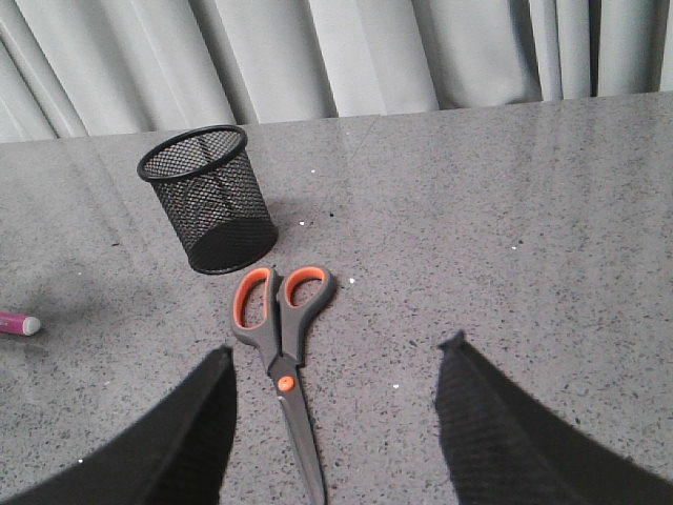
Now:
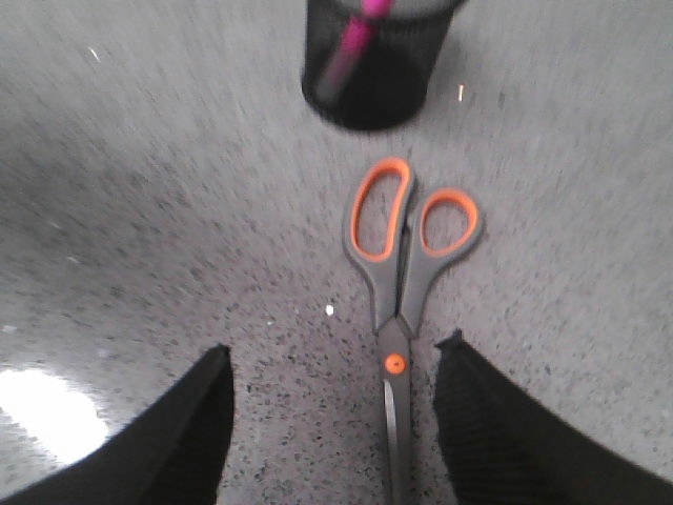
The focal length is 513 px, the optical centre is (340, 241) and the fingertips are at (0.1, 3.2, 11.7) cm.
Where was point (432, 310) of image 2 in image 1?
[312, 345]
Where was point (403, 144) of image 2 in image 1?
[268, 264]
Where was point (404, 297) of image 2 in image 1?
[283, 340]
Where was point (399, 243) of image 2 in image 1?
[273, 312]
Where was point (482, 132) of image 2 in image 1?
[322, 236]
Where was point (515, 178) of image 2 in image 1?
[353, 249]
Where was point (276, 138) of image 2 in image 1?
[177, 299]
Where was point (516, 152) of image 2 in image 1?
[350, 236]
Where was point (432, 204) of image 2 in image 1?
[293, 282]
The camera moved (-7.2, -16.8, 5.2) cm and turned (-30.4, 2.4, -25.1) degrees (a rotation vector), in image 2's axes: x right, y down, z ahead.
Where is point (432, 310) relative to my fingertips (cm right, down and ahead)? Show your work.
In image 1: (312, 345)
Lens distortion: small
Without the rotation = (312, 345) rotated by (30.4, -2.4, 25.1) degrees = (307, 46)
Parallax in y = 46 - 310 = -264 px
Pixels from centre = 46 - 241 = -195 px
Depth = (focal length × move down - pixels from centre × move ahead) / parallax = (513 × (-16.8) - (-195) × 5.2) / (-264) = (-8618.4 - (-1014)) / (-264) = -7604.4 / (-264) = 28.8 cm
Right of the camera = (x - centre x) × depth / focal length = (432 - 340) × 28.8 / 513 = 5.2 cm
Down from the camera = (y - centre y) × depth / focal length = (310 - 241) × 28.8 / 513 = 3.9 cm
From the fingertips = (right, down, depth) - fingertips = (5.2, 3.9, 28.8) - (0.1, 3.2, 11.7) = (5.1, 0.7, 17.1) cm
Would the fingertips close on that exact spot? no
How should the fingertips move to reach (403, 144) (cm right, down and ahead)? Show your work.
In image 1: (268, 264)
Lens distortion: small
Without the rotation = (268, 264) rotated by (30.4, -2.4, 25.1) degrees = (297, -67)
Parallax in y = -67 - 144 = -211 px
Pixels from centre = -67 - 241 = -308 px
Depth = (focal length × move down - pixels from centre × move ahead) / parallax = (513 × (-16.8) - (-308) × 5.2) / (-211) = (-8618.4 - (-1601.6)) / (-211) = -7016.8 / (-211) = 33.3 cm
Right of the camera = (x - centre x) × depth / focal length = (403 - 340) × 33.3 / 513 = 4.1 cm
Down from the camera = (y - centre y) × depth / focal length = (144 - 241) × 33.3 / 513 = -6.3 cm
From the fingertips = (right, down, depth) - fingertips = (4.1, -6.3, 33.3) - (0.1, 3.2, 11.7) = (4.0, -9.5, 21.6) cm
Would the fingertips close on that exact spot? no
